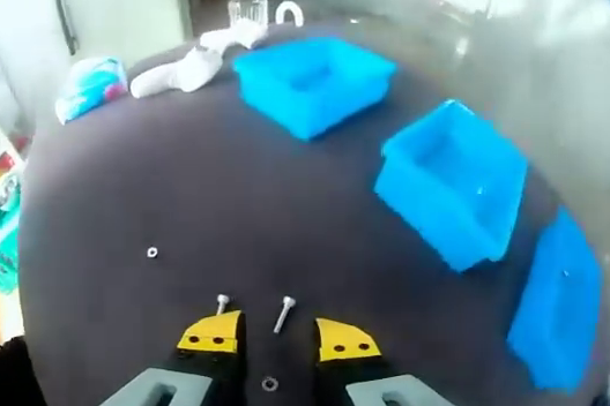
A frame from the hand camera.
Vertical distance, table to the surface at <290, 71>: 2 cm.
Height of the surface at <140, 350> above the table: 0 cm.
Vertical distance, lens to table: 16 cm.
